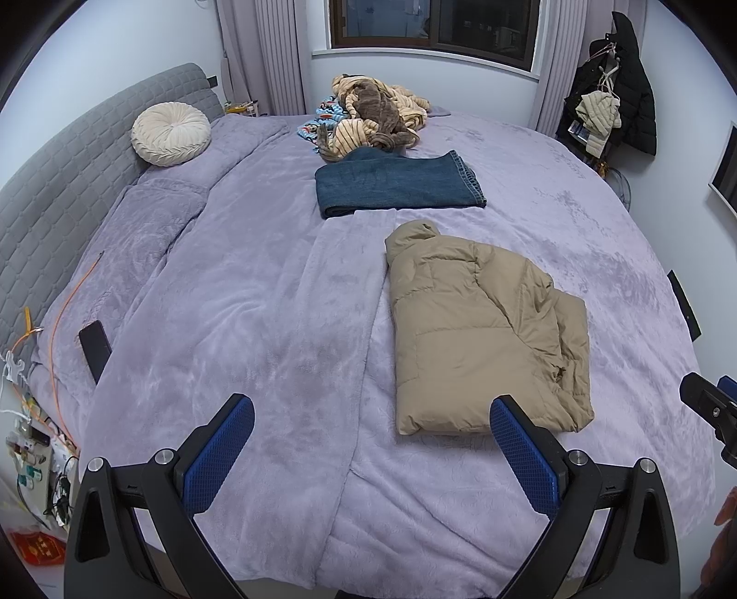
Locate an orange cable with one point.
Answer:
(63, 308)

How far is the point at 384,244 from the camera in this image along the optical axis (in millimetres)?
613

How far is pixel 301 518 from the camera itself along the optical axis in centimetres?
29.8

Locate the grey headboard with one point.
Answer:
(60, 184)

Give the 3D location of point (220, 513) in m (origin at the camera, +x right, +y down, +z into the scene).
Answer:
(-0.212, 0.282, 0.287)

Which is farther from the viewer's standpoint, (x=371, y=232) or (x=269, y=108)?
(x=269, y=108)

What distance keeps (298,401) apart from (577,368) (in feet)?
1.400

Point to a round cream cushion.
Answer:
[171, 132]

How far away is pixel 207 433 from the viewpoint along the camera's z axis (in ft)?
0.253

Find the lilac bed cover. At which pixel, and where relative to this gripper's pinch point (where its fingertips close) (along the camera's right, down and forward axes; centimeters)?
(258, 304), offset (-20.9, -5.3, 37.3)

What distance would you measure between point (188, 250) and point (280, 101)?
5.706 ft

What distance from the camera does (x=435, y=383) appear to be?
13.18 inches

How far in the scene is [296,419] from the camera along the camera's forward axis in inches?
15.46

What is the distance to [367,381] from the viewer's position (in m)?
0.437

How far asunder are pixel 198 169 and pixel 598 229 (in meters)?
1.465

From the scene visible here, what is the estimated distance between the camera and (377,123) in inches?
30.56

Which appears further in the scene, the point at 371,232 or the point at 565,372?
the point at 371,232

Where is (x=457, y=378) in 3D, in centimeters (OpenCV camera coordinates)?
(10.6, 7.9, 33.1)

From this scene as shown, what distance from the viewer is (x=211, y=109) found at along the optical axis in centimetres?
111.4

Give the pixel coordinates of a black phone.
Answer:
(95, 343)

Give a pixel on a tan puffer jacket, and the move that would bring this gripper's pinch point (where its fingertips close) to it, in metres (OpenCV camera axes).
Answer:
[479, 332], offset (0.145, -0.011, 0.228)

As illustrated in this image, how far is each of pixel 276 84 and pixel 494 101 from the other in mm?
1559

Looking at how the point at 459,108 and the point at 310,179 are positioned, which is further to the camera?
the point at 459,108
